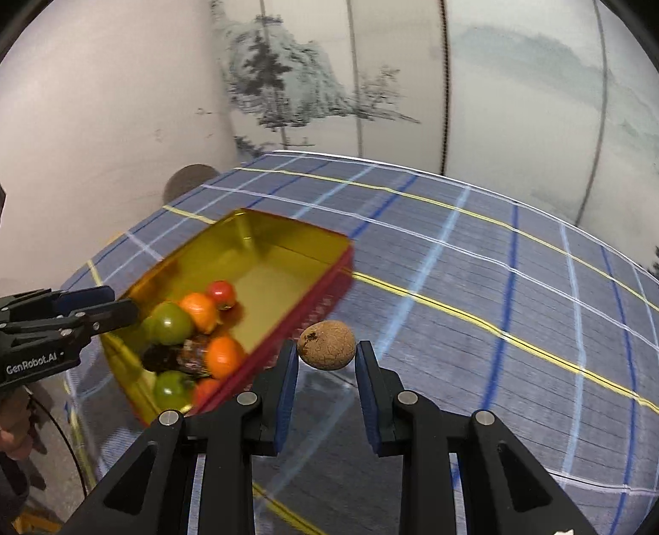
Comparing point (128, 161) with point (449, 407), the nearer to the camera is point (449, 407).
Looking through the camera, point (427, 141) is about 30.8 in away.
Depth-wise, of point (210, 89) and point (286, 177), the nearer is point (286, 177).
